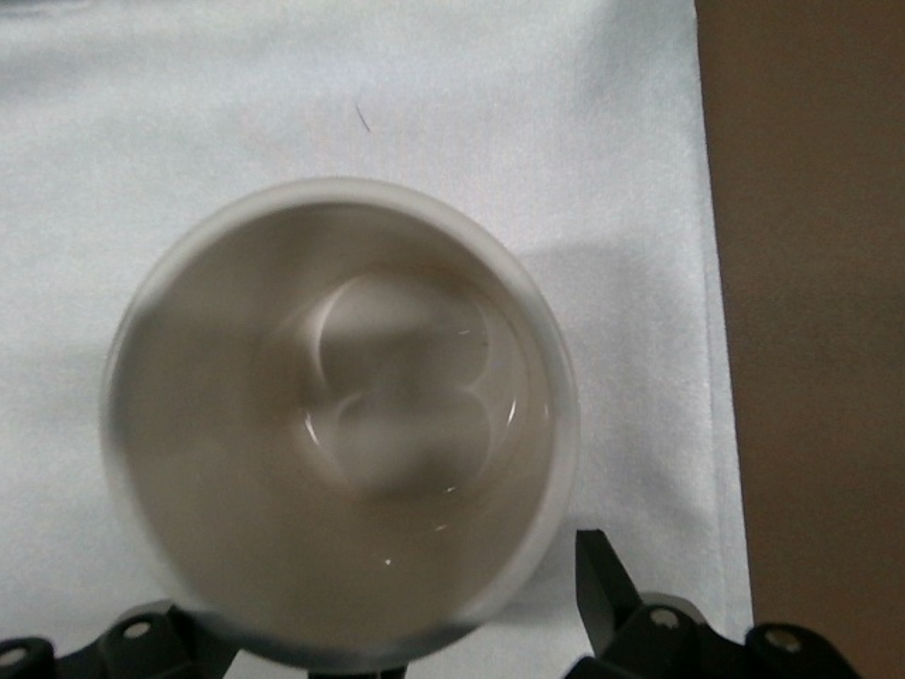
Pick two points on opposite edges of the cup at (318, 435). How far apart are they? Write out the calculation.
Actual span ~ 13.0 cm
Opposite edges: (136, 542), (545, 303)
Span in the image = sqrt((545 - 136)**2 + (542 - 303)**2) = 474 px
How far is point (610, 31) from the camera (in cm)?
18.5
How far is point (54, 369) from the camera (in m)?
0.202
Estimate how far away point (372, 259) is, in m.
0.185
